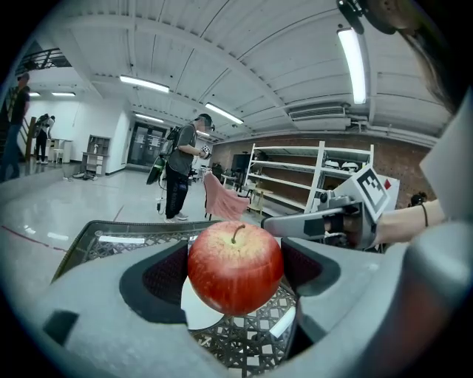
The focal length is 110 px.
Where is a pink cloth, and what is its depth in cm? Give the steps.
Pixel: (224, 202)
Endpoints: (205, 190), (241, 215)
Size in pixels = sqrt((241 - 205)^2 + (215 - 190)^2) = 44 px
Real size ≈ 66.9 cm
Depth = focal length * real size / size in pixels = 110 * 66.9 / 44 = 167.3 cm
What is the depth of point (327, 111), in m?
1.767
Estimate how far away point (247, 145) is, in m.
4.703
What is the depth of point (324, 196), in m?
0.163
